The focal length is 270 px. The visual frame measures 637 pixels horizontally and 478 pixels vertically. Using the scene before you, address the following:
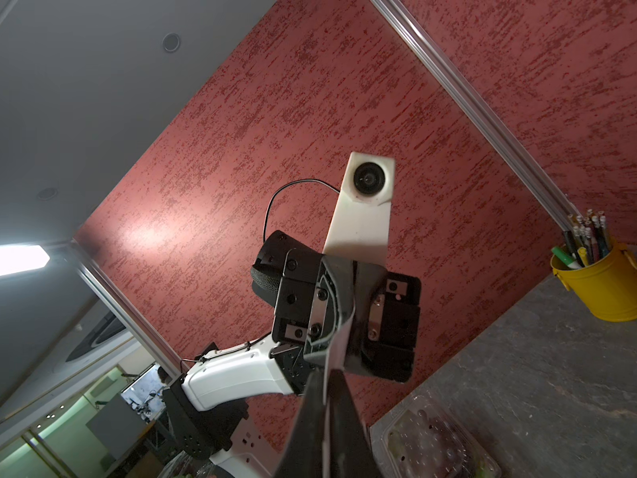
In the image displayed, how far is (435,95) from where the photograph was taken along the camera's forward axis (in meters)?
0.664

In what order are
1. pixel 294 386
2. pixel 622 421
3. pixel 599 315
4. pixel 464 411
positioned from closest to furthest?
pixel 294 386 → pixel 622 421 → pixel 599 315 → pixel 464 411

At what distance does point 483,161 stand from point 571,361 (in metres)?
0.436

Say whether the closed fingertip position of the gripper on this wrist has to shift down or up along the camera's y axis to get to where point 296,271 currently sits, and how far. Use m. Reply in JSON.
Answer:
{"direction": "up", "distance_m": 0.027}

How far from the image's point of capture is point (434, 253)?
70.4cm

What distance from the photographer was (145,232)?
2.507 feet

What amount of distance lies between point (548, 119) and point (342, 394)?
67.9cm

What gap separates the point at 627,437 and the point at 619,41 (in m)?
0.486

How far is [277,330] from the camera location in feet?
0.659

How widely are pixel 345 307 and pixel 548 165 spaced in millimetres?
731

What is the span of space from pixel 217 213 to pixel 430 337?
0.660 m

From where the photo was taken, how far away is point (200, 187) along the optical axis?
73.7 cm

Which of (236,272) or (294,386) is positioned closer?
(294,386)

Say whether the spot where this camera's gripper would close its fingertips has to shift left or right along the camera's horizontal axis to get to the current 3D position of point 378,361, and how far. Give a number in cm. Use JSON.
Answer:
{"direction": "right", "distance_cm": 3.8}

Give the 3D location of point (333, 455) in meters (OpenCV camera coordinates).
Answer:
(0.004, 0.053, 0.071)

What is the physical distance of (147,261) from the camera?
773mm

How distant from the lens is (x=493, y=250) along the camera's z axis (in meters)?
0.691

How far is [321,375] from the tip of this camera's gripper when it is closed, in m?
0.007

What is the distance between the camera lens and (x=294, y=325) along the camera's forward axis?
0.666 ft

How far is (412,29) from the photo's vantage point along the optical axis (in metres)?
0.633

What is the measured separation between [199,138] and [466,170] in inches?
27.69

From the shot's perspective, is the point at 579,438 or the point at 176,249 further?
the point at 176,249

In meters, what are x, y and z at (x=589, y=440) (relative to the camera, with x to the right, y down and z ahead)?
(0.384, 0.267, 0.379)

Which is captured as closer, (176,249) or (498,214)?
(498,214)

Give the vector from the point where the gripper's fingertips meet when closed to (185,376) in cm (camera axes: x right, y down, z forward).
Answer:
(-18.5, 12.7, 28.0)

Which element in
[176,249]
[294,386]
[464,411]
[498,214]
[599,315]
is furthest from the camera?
[176,249]

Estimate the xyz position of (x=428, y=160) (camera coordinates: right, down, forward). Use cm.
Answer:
(28.4, -18.8, 68.2)
